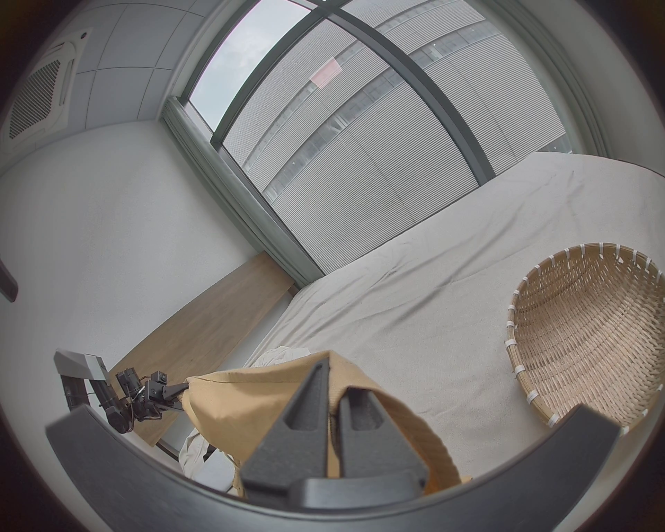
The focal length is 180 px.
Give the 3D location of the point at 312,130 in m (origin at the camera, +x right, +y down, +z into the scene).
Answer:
(-0.128, -0.944, 1.063)

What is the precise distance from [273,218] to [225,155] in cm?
79.5

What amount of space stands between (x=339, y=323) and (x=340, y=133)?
1152 millimetres

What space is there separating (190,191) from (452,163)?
2005mm

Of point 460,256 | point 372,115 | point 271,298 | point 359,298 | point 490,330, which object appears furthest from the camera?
point 271,298

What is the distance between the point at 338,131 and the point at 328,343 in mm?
1234

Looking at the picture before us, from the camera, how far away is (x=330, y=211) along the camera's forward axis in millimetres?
1298

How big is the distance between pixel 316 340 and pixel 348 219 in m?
0.901

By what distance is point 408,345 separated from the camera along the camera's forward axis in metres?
0.358

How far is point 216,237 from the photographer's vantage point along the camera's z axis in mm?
1287

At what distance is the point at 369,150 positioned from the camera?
3.345ft

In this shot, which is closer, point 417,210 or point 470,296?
point 470,296

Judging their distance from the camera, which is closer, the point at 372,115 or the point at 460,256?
the point at 460,256

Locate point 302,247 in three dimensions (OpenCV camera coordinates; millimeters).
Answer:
(-242, -160, 1512)

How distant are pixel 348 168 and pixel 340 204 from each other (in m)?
0.262

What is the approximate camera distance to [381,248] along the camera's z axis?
41.97 inches

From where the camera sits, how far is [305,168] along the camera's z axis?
121.1 cm

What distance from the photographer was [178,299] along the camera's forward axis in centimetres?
88.1

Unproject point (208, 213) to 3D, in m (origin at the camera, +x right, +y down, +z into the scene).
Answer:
(-1.047, -0.449, 1.311)

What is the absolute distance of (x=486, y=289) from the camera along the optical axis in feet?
1.040

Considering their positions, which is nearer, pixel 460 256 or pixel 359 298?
pixel 460 256

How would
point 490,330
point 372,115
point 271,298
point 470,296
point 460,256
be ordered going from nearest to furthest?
point 490,330 → point 470,296 → point 460,256 → point 372,115 → point 271,298

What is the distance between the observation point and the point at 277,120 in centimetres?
109.1
